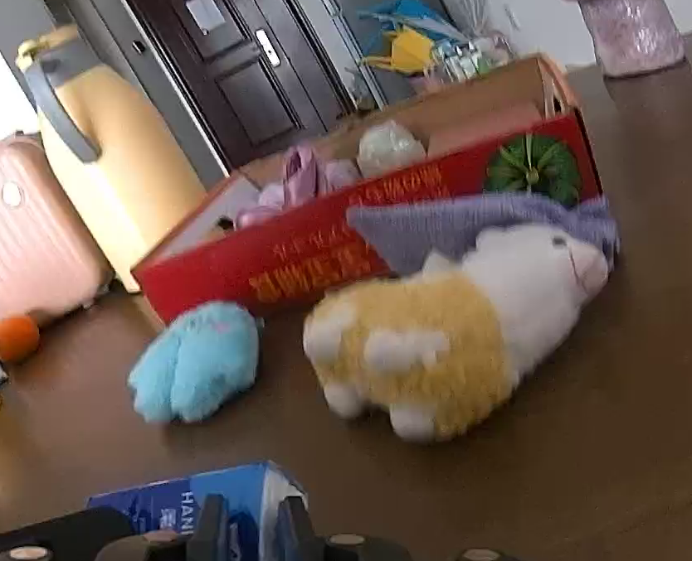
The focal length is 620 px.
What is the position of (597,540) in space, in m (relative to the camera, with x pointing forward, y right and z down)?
(0.166, 0.080, 0.076)

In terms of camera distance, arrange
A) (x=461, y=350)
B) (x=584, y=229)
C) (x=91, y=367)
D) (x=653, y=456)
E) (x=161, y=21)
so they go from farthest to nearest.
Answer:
(x=161, y=21) → (x=91, y=367) → (x=584, y=229) → (x=461, y=350) → (x=653, y=456)

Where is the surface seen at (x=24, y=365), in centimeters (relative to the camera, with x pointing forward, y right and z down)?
(64.7, -37.3, 9.2)

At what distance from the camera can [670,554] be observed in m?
0.148

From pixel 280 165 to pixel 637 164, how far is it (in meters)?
0.344

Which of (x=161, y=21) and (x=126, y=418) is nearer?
(x=126, y=418)

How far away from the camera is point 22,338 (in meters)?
0.658

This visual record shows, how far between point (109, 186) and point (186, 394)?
0.360m

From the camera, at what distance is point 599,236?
28.6 centimetres

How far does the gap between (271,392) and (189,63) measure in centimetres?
475.4

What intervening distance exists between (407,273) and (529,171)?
0.097 m

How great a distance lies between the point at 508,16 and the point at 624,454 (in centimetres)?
196.0

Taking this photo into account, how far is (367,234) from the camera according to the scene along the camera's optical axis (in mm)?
308

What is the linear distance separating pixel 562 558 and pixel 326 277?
0.867 feet

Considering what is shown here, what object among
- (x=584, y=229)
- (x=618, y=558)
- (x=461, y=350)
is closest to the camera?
(x=618, y=558)

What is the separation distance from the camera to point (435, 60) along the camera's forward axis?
7.770ft

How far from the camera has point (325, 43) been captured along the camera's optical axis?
176.97 inches

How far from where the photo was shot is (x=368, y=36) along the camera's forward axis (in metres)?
2.915

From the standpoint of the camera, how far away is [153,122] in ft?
2.083

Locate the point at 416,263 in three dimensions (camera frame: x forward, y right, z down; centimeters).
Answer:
(30.6, 3.5, -0.9)

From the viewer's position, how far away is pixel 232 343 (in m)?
0.345

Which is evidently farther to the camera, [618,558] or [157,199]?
[157,199]

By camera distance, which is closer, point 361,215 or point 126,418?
point 361,215
